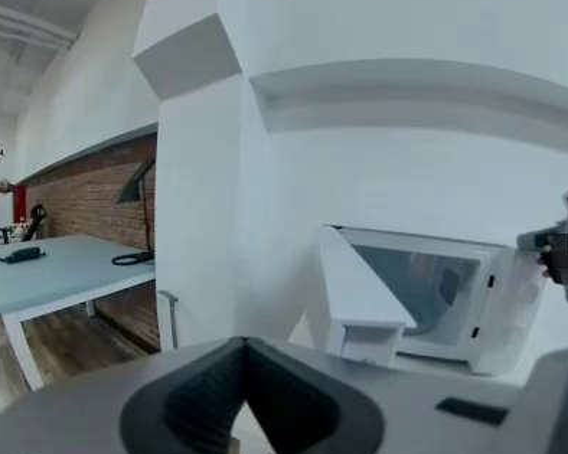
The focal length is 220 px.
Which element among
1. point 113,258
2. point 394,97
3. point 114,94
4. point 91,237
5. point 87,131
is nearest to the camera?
point 394,97

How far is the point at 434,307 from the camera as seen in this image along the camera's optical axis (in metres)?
0.403

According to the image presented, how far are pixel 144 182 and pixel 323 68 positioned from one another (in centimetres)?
92.9

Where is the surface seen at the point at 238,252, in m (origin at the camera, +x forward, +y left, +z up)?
(0.673, 0.143, -0.083)

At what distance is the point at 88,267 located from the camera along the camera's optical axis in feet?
2.413

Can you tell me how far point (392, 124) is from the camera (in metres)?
0.667

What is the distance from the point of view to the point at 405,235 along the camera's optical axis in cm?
38.3

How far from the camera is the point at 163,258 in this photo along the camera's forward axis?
30.69 inches

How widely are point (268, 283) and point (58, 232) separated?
243.5 centimetres

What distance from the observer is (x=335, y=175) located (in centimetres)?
74.1

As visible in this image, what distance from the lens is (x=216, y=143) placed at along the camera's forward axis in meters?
0.664

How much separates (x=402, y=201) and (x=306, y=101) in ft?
1.586

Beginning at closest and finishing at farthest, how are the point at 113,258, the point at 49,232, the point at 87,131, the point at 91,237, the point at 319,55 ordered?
the point at 319,55 → the point at 113,258 → the point at 87,131 → the point at 91,237 → the point at 49,232

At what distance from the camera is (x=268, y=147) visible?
2.644 ft

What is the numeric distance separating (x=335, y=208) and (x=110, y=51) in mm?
1739

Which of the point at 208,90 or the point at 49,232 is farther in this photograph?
the point at 49,232

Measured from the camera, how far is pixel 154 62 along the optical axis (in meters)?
0.598

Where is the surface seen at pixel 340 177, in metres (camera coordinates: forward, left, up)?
(0.736, -0.196, 0.166)

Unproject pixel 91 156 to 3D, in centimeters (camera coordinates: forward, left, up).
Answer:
(127.4, 149.6, 58.3)

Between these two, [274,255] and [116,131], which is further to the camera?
[116,131]

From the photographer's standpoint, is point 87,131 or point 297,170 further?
point 87,131

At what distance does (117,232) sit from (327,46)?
1.524 m

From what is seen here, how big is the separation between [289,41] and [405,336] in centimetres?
86.4
